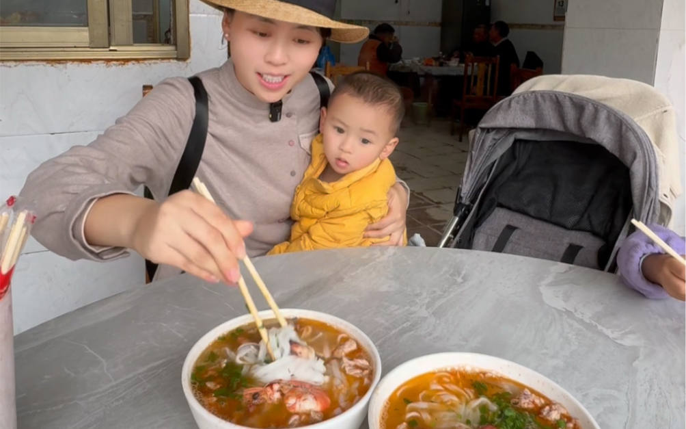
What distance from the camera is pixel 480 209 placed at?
220 cm

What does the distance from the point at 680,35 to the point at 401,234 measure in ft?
9.04

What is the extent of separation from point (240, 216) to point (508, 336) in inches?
35.1

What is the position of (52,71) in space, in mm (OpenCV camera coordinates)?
(-1112, -546, 2180)

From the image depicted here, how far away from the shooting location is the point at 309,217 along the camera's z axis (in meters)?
1.79

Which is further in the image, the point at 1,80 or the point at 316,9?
the point at 1,80

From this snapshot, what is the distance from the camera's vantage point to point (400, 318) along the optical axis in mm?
1170

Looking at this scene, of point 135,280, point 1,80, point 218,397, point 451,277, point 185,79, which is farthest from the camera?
point 135,280

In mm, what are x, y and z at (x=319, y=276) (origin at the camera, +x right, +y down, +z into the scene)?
(-56, 146, 1354)

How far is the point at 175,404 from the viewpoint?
890 mm

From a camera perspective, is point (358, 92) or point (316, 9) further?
point (358, 92)

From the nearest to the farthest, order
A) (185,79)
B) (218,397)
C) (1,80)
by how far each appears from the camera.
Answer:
(218,397), (185,79), (1,80)

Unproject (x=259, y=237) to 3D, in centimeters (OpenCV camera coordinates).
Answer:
(-26, 7, 177)

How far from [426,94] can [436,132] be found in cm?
186

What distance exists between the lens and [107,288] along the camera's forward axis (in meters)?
2.50

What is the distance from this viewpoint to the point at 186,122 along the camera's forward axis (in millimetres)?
1550

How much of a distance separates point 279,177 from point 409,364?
1020mm

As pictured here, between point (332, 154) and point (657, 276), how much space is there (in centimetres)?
96

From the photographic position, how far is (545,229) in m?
2.07

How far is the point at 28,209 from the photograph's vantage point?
682 mm

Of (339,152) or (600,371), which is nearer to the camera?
(600,371)

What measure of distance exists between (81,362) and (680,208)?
12.1 ft

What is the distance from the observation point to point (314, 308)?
47.4 inches
